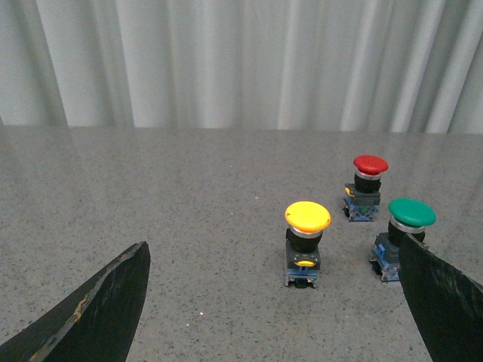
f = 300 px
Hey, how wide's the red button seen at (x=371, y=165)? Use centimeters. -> Around 3.8 cm
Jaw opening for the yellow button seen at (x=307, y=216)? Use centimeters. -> Around 3.8 cm
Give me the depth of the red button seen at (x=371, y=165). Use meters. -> Around 0.340 m
